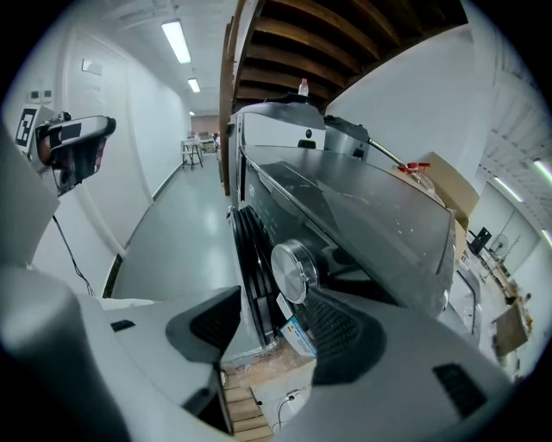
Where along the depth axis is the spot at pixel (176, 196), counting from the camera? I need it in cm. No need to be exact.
It's 176 cm away.
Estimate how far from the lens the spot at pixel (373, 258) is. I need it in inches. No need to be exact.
Close to 3 in.
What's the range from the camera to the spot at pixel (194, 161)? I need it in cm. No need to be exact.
I'd estimate 310 cm.
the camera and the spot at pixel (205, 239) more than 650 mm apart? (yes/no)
yes
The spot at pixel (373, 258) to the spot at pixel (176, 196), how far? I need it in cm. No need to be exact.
Roughly 240 cm in a straight line.
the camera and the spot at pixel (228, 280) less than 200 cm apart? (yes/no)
yes
